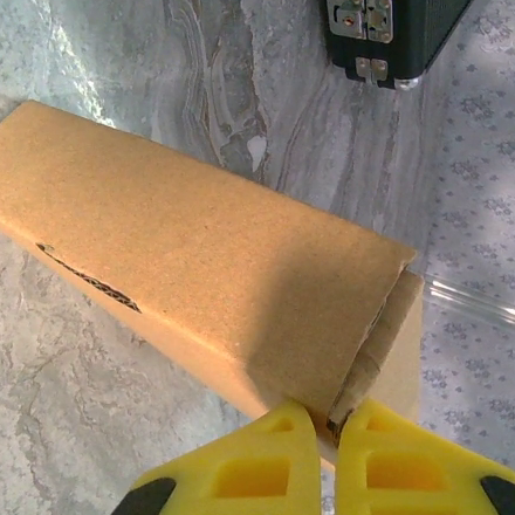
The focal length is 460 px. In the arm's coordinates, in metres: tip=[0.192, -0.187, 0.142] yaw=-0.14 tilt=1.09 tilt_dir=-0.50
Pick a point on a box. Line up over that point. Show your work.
Box: pixel (279, 300)
Where the gripper would land: (223, 376)
Gap right in the image ≈ 0.013 m
Gap up in the image ≈ 0.017 m
Image right, in the arm's axes = (cos(yaw), sin(yaw)) = (cos(-0.14), sin(-0.14)) = (0.990, -0.140)
Image up, in the arm's axes = (-sin(yaw), cos(yaw)) = (0.140, 0.990)
Move = gap right × image right + gap up × image up = 0.013 × (0.990, -0.140) + 0.017 × (0.140, 0.990) = (0.015, 0.015) m
Goal = tip + move = (0.192, -0.187) + (0.015, 0.015) = (0.207, -0.172) m
Distance to move = √(0.015² + 0.015²) = 0.021 m
Lined up before moving (within 0.02 m)? 0.021 ≥ 0.02, so no
